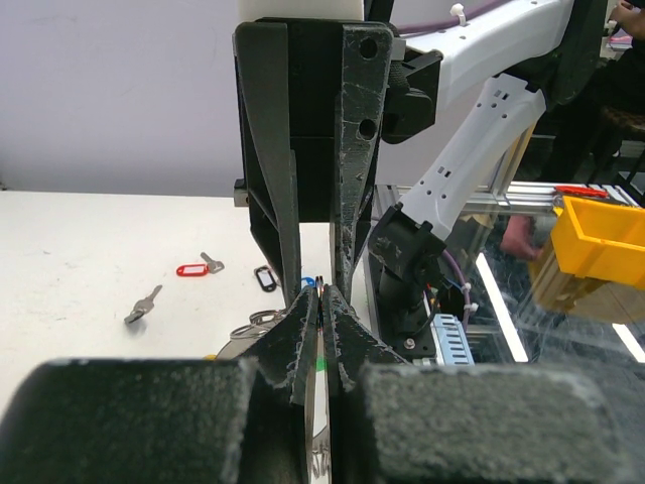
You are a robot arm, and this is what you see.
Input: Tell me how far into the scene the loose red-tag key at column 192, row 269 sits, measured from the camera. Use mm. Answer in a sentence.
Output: The range from the camera to the loose red-tag key at column 192, row 269 is 600mm.
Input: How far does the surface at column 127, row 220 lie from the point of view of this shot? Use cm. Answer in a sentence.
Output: Relative to the camera, the surface at column 127, row 220 sits at a depth of 68.3cm.
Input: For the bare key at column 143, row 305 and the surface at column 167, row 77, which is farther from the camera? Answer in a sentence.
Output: Of the bare key at column 143, row 305 and the surface at column 167, row 77, the one sitting further away is the surface at column 167, row 77.
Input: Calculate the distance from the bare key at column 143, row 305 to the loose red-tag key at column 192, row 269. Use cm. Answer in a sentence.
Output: Between the bare key at column 143, row 305 and the loose red-tag key at column 192, row 269, the distance is 8.8cm.
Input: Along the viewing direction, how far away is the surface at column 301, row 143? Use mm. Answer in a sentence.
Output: The distance from the camera to the surface at column 301, row 143 is 195mm.
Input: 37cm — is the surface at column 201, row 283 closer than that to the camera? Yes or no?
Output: no
